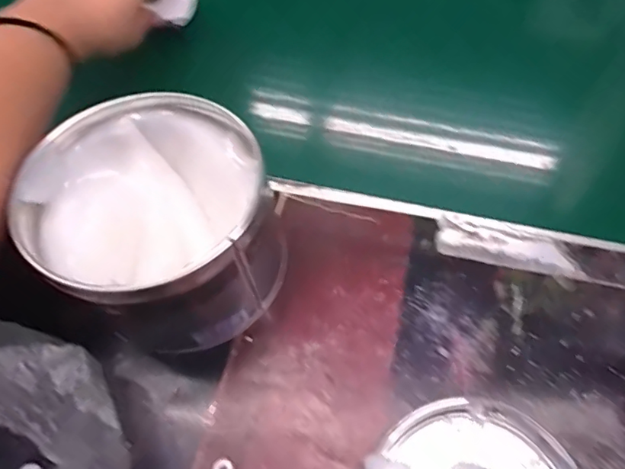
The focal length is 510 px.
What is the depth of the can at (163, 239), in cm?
31.0
